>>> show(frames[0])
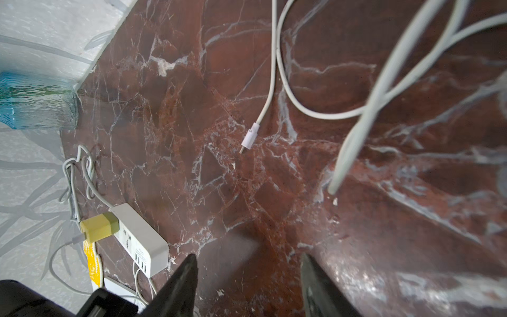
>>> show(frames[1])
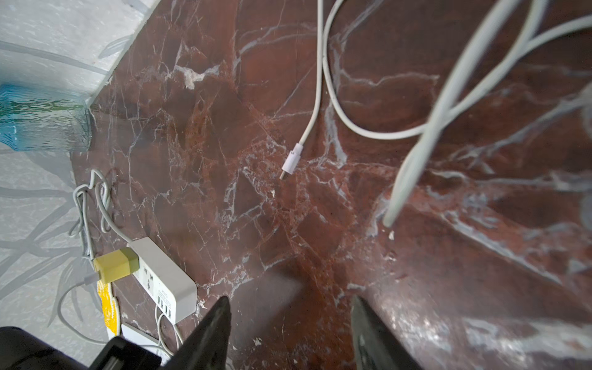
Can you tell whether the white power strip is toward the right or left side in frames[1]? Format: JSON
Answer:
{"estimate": "left"}
